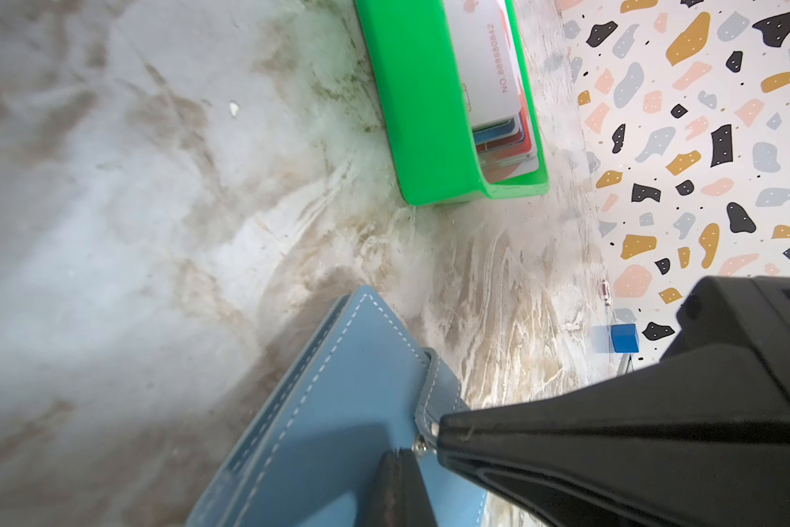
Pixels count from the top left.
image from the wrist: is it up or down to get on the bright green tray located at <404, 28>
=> Camera frame says up.
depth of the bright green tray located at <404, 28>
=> Roughly 4.7 in.
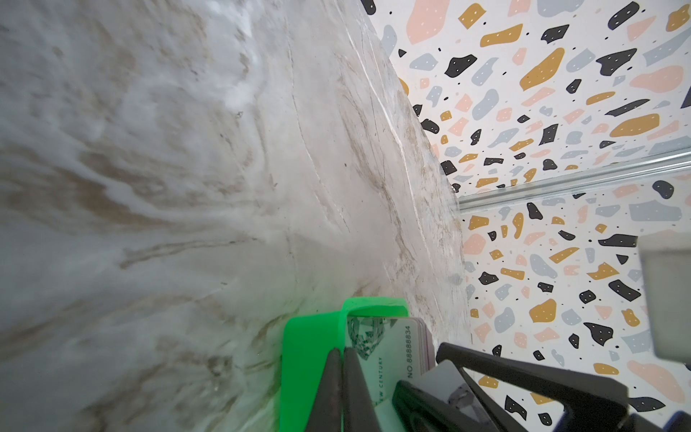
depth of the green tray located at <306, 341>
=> Roughly 4.6 in.
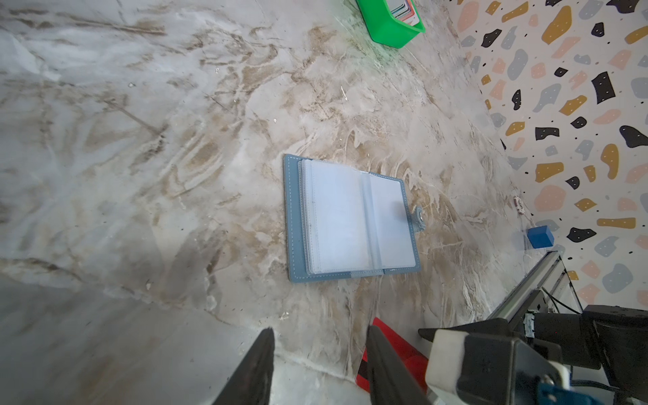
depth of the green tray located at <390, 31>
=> Roughly 13.0 in.
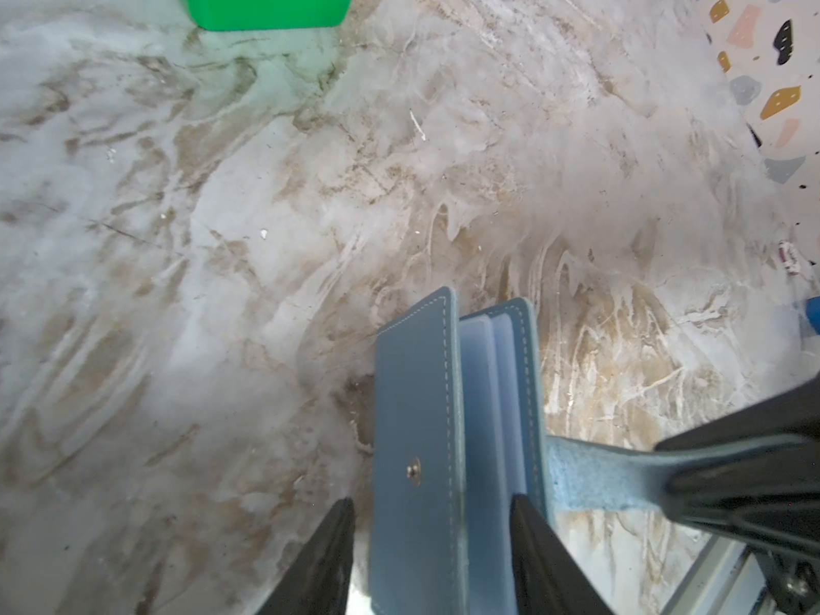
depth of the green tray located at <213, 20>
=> Roughly 6.2 in.
